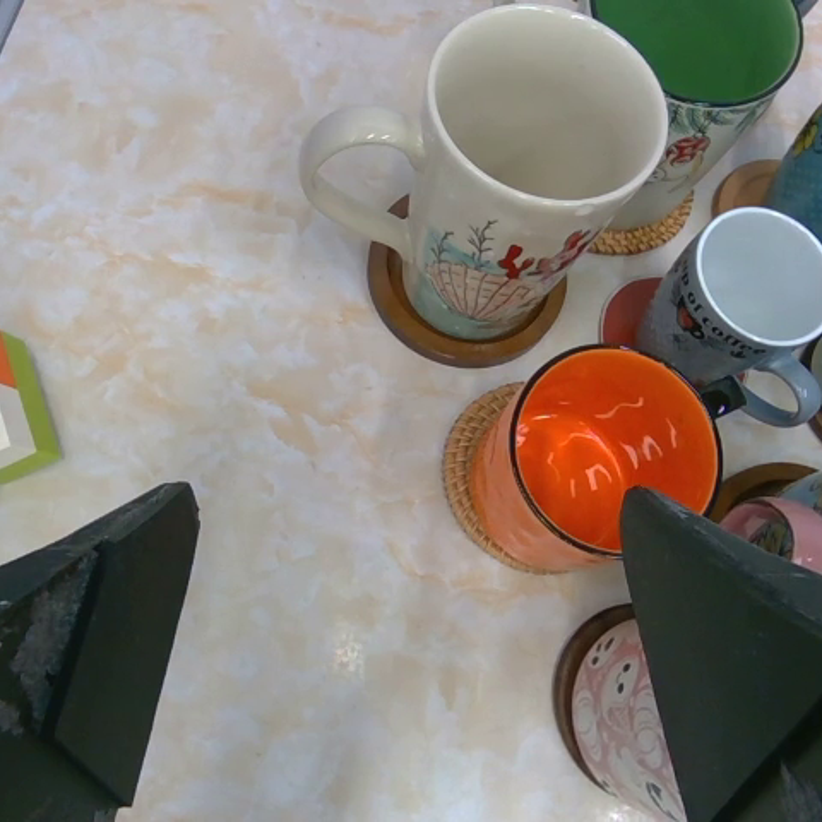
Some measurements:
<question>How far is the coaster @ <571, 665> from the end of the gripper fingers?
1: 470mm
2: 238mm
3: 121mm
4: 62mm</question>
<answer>2: 238mm</answer>
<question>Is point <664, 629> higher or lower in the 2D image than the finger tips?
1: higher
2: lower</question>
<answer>2: lower</answer>
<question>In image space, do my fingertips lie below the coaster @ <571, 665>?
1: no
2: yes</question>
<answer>1: no</answer>
